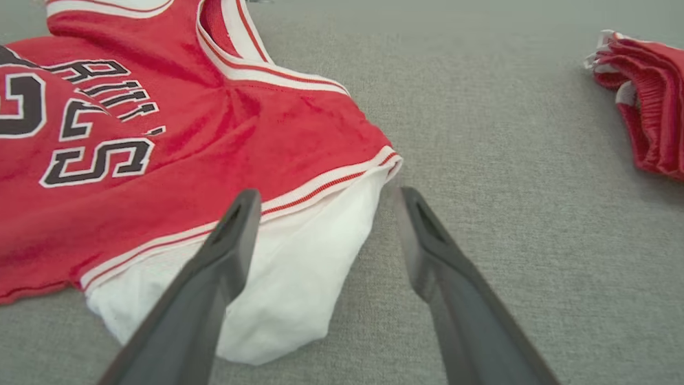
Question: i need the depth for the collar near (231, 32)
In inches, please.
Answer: 10.0 inches

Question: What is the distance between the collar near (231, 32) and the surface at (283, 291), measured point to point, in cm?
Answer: 21.6 centimetres

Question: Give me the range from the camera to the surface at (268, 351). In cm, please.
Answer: 13.1 centimetres

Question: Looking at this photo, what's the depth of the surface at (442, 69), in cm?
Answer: 28.5 centimetres

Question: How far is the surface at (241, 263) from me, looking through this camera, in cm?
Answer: 8.5 centimetres

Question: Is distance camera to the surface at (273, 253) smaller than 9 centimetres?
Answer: no

